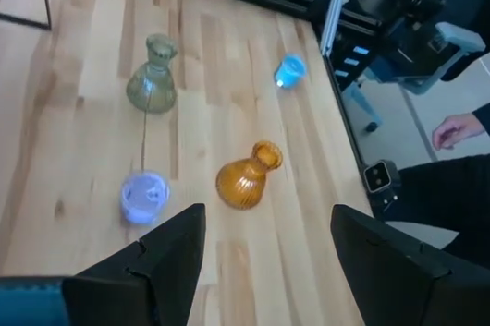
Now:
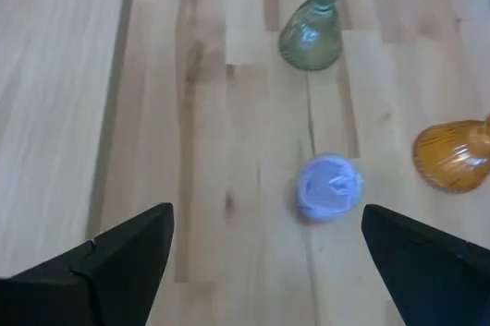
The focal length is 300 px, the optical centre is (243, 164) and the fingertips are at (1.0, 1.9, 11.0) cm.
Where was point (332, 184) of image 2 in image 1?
[148, 193]
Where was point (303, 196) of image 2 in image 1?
[124, 201]
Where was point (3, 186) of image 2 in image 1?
out of view
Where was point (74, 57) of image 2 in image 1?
out of view
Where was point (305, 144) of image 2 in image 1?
[136, 166]
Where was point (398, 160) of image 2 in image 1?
[206, 185]
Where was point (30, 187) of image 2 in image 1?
out of view
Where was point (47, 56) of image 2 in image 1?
out of view
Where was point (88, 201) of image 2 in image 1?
out of view
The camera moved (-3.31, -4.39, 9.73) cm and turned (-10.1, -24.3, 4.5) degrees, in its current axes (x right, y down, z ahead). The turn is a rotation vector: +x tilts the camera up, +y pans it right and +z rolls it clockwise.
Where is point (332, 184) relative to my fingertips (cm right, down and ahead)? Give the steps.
Match in image 1: (148, 193)
Lens distortion: small
Without the rotation = (148, 193) rotated by (10.1, 24.3, -4.5) degrees = (279, 141)
Parallax in x = 279 − 332 = -53 px
Pixels from centre = 279 − 243 = 36 px
Depth = (focal length × move right − pixels from centre × move ahead) ÷ parallax = (300 × (-3.31) − 36 × 9.73) ÷ (-53) = (-993 − 350.28) ÷ (-53) = -1343.28 ÷ (-53) = 25.3 cm
Right of the camera = (x − centre x) × depth ÷ focal length = (332 − 243) × 25.3 ÷ 300 = 7.5 cm
Down from the camera = (y − centre y) × depth ÷ focal length = (184 − 164) × 25.3 ÷ 300 = 1.7 cm
From the fingertips = (right, down, depth) − fingertips = (7.5, 1.7, 25.3) − (1.0, 1.9, 11.0) = (6.5, -0.2, 14.3) cm
Would the fingertips close on that exact spot? no
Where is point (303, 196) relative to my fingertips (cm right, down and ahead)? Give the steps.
Match in image 1: (124, 201)
Lens distortion: small
Without the rotation = (124, 201) rotated by (10.1, 24.3, -4.5) degrees = (258, 150)
Parallax in y = 150 − 196 = -46 px
Pixels from centre = 150 − 164 = -14 px
Depth = (focal length × move down − pixels from centre × move ahead) ÷ parallax = (300 × (-4.39) − (-14) × 9.73) ÷ (-46) = (-1317 − (-136.22)) ÷ (-46) = -1180.78 ÷ (-46) = 25.7 cm
Right of the camera = (x − centre x) × depth ÷ focal length = (303 − 243) × 25.7 ÷ 300 = 5.1 cm
Down from the camera = (y − centre y) × depth ÷ focal length = (196 − 164) × 25.7 ÷ 300 = 2.7 cm
From the fingertips = (right, down, depth) − fingertips = (5.1, 2.7, 25.7) − (1.0, 1.9, 11.0) = (4.1, 0.8, 14.7) cm
Would the fingertips close on that exact spot? no
